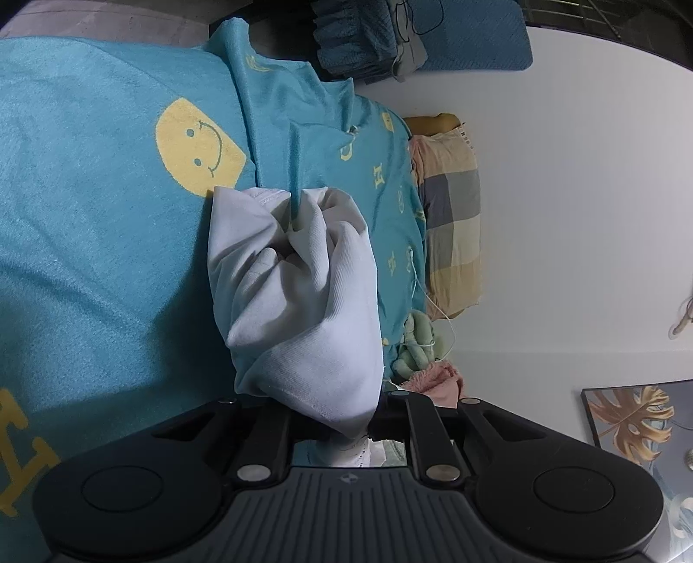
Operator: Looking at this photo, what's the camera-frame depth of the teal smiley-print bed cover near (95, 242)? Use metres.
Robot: 0.108 metres
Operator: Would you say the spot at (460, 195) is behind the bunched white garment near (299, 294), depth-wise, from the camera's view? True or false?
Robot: true
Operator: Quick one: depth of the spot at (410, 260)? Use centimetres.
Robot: 92.0 centimetres
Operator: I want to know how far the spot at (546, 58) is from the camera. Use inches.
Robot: 33.1 inches
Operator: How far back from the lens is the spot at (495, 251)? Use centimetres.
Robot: 129.6 centimetres
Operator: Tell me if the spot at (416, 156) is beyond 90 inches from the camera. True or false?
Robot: false
